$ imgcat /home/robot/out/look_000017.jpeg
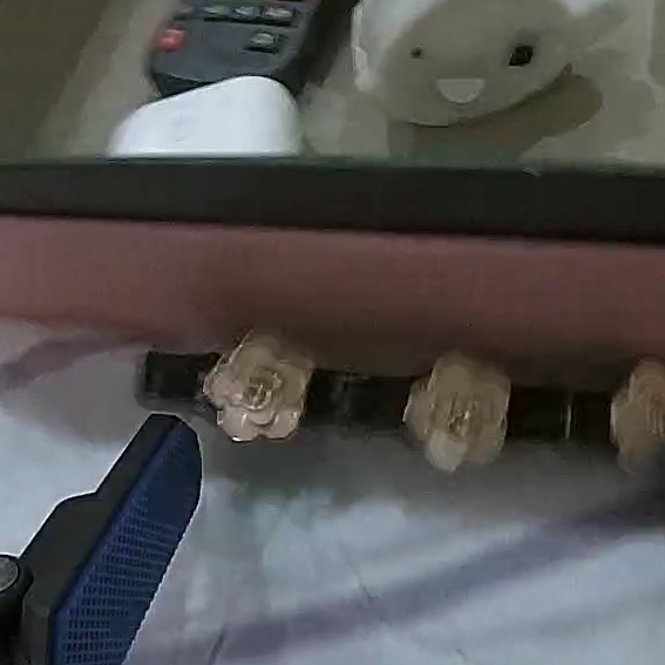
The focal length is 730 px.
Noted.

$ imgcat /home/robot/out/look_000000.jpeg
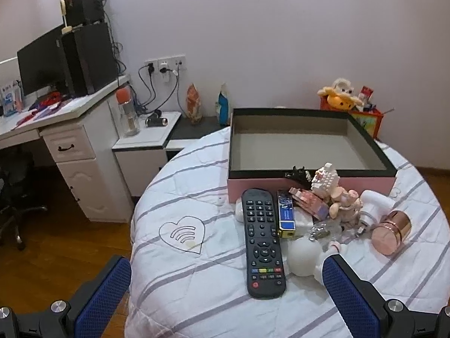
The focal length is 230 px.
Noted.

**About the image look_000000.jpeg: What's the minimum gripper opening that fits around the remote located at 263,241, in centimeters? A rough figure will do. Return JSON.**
{"answer_cm": 4}

